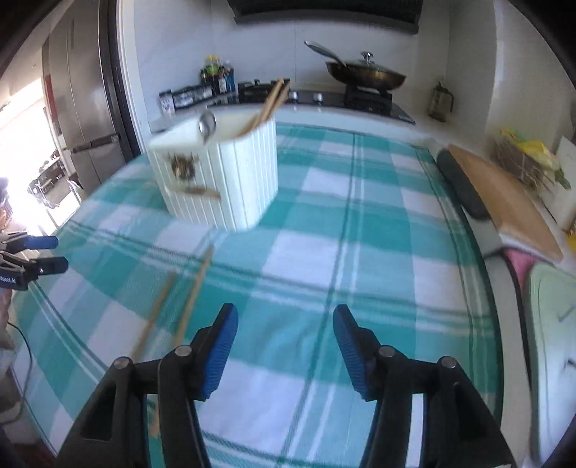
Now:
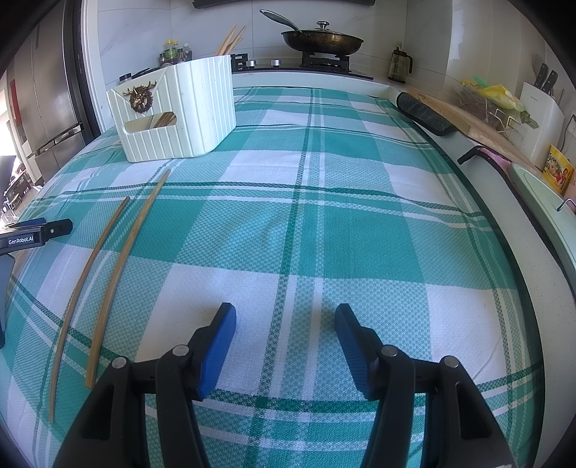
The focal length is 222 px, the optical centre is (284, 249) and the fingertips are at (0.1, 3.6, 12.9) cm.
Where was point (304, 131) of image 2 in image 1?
[344, 210]
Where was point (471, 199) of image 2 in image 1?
[484, 298]
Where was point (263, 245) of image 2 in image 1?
[297, 351]
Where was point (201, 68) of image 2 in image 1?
[246, 149]
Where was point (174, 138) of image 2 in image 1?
[217, 211]
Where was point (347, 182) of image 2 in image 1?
[375, 286]
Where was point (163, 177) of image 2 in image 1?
[208, 254]
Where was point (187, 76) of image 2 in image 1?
[231, 158]
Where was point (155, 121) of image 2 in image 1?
[198, 190]
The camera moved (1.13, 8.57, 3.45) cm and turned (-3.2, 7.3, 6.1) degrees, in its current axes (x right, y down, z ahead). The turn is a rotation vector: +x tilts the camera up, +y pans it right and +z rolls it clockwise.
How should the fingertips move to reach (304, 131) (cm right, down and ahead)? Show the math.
Same point in image 1: (344, 210)
Lens distortion: too large to triangulate
Depth by eye ≈ 29.3 cm
Right of the camera ≈ 3.0 cm
Down from the camera ≈ -17.4 cm
From the fingertips = (right, down, depth) − fingertips = (3.0, -17.4, 29.3) − (0.1, 3.6, 12.9) = (2.9, -21.0, 16.4) cm
Is that point where the fingertips would close? no
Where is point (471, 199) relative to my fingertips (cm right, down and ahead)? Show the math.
Same point in image 1: (484, 298)
Lens distortion: too large to triangulate
Depth by eye ≈ 19.2 cm
Right of the camera ≈ 22.7 cm
Down from the camera ≈ -6.0 cm
From the fingertips = (right, down, depth) − fingertips = (22.7, -6.0, 19.2) − (0.1, 3.6, 12.9) = (22.6, -9.6, 6.3) cm
Is that point where the fingertips would close? no
